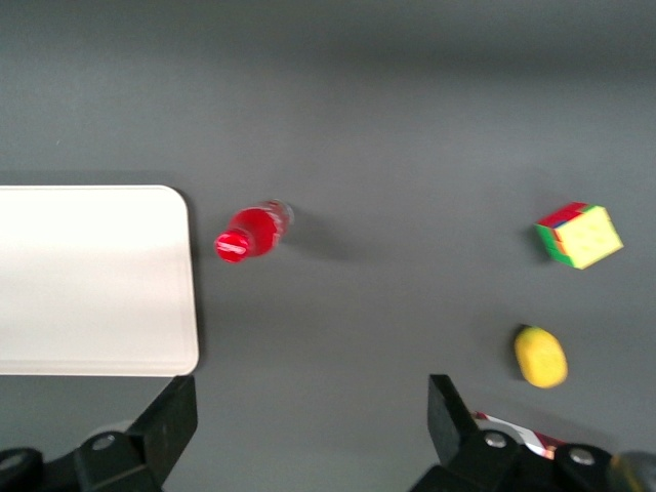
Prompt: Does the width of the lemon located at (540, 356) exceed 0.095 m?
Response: no

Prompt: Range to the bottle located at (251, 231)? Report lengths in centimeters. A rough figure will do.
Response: 35 cm or so.

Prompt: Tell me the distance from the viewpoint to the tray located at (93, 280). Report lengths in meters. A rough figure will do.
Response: Depth: 0.53 m.

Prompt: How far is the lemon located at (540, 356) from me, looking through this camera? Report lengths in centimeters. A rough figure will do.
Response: It's roughly 49 cm from the lens.

